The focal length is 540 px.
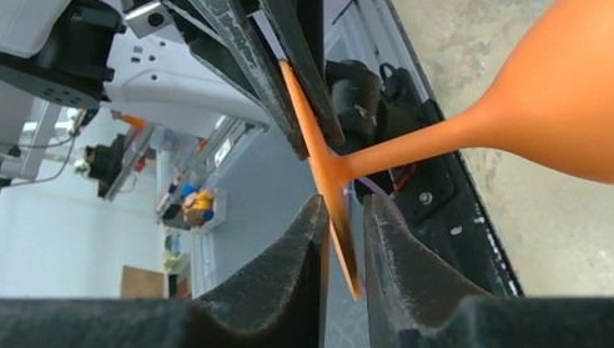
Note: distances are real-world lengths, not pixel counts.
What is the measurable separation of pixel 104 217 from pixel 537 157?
292.3cm

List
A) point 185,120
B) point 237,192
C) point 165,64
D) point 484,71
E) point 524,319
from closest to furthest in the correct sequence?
point 524,319 → point 165,64 → point 484,71 → point 237,192 → point 185,120

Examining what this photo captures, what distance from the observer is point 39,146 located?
1.199 metres

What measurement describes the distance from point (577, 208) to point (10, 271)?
258.1 cm

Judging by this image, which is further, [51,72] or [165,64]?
[165,64]

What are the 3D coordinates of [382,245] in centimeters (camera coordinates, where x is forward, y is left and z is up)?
(10.3, -1.4, -1.3)

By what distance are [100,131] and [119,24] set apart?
127.0cm

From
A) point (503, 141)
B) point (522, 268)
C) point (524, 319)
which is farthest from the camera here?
point (522, 268)

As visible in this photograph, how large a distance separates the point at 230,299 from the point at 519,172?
468 mm

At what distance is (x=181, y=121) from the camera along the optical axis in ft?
3.483

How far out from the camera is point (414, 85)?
643mm

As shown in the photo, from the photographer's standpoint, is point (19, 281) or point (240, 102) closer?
point (240, 102)

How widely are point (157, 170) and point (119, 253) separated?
4.996 ft

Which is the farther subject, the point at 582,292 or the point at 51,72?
the point at 51,72

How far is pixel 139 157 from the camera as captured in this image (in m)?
1.591

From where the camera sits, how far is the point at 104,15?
49.4cm

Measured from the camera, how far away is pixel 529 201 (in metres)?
0.480

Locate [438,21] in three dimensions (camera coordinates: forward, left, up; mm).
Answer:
(643, -161, 186)

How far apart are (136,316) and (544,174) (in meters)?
0.493

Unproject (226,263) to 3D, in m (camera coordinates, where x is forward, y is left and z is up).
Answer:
(0.923, 0.132, -0.148)

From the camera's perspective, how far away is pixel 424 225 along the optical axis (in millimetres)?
573

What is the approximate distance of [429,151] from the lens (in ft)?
0.533

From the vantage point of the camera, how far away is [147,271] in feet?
9.289
